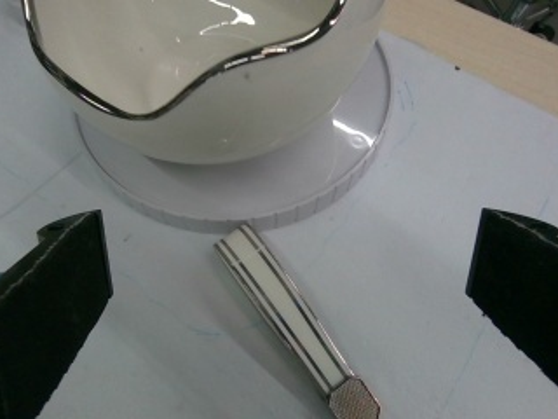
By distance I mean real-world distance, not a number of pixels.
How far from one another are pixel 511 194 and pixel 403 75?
8.6cm

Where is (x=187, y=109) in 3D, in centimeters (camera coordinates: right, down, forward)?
(-2.7, -2.9, 10.8)

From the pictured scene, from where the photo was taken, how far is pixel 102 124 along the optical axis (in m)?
0.125

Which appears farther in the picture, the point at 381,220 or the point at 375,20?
the point at 381,220

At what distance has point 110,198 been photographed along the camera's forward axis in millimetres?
180

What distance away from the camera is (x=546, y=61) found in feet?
0.847

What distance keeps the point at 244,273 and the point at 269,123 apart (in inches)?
2.41

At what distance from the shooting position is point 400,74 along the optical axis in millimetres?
222

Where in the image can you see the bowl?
(201, 70)

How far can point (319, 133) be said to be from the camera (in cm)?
18.5

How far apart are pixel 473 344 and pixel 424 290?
0.027 meters

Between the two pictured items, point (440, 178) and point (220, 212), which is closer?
point (220, 212)

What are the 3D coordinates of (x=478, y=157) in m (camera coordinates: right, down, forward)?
(0.101, -0.026, 0.200)

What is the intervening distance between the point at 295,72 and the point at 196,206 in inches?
3.19

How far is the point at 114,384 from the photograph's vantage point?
146mm

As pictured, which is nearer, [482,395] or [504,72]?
[482,395]

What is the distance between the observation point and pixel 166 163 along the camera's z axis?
174mm

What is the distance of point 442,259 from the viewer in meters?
0.176
